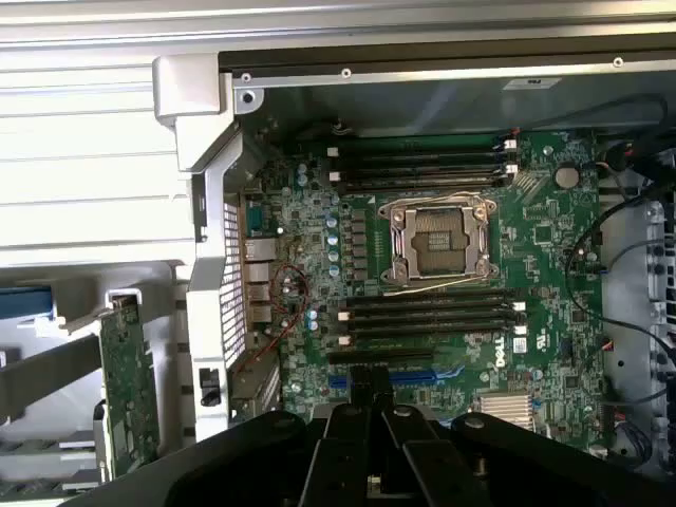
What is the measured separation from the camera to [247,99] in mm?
214

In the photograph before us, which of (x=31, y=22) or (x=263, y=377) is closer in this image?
(x=263, y=377)

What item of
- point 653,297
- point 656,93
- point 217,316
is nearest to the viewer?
point 217,316

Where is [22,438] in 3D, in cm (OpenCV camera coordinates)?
(-28.3, 16.3, 37.1)

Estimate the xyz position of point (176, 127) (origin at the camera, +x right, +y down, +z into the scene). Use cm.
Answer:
(-8.2, -6.7, 21.1)

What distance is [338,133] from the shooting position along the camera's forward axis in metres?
0.339

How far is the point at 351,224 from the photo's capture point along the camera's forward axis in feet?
1.174

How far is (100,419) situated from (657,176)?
47.3 centimetres

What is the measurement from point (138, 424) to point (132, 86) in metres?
0.294

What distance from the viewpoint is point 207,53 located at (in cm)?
20.6

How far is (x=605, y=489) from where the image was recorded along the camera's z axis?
7.5cm

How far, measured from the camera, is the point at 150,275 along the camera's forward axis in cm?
37.1

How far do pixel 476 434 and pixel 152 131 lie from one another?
37.5 centimetres

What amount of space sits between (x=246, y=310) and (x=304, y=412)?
0.108m

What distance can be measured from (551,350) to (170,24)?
0.445m

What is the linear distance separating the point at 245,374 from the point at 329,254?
0.393 ft

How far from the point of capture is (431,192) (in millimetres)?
357

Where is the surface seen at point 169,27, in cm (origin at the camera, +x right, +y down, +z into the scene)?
(-15.0, -20.6, 36.8)

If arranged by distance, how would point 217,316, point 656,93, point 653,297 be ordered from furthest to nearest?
point 653,297
point 656,93
point 217,316

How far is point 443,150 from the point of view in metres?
0.355

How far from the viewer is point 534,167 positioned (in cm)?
35.7

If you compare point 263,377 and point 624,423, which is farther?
point 624,423
